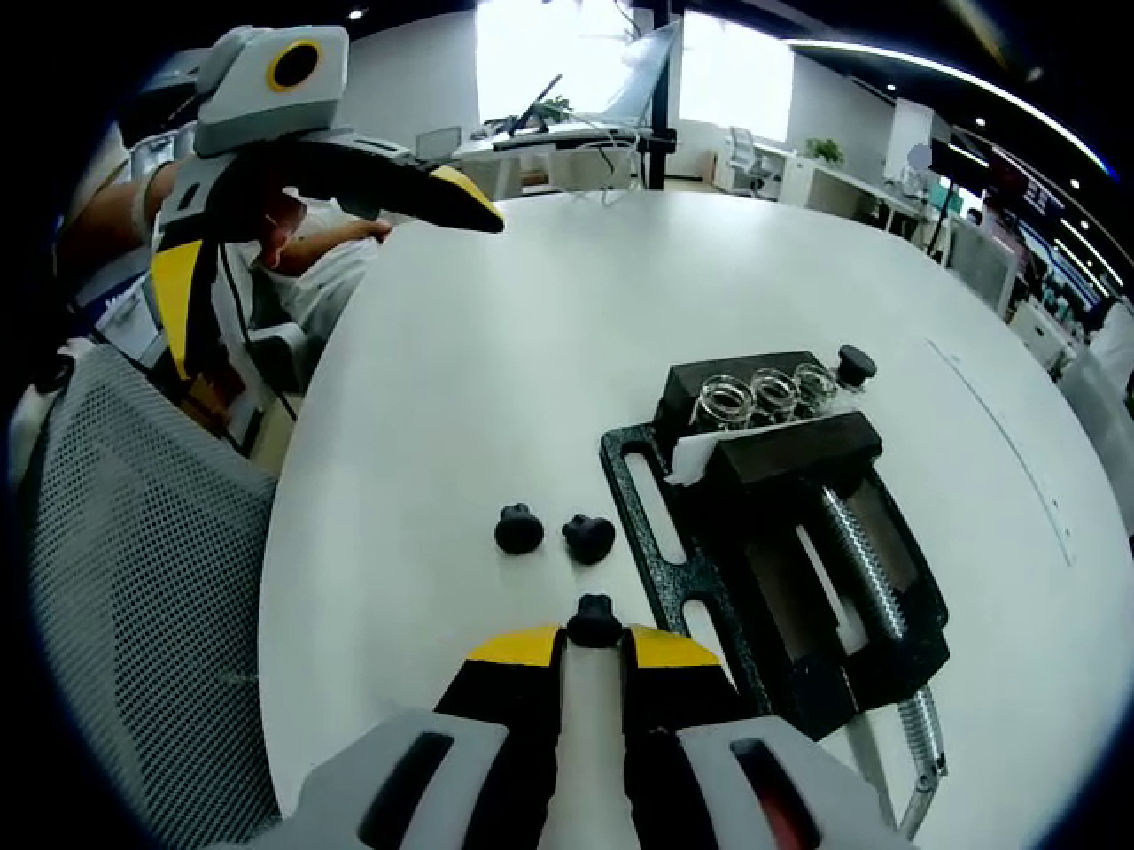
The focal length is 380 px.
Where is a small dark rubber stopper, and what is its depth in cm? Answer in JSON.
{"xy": [518, 530], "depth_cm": 13.8}
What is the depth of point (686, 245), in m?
0.344
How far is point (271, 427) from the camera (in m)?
1.227
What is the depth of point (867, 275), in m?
0.347
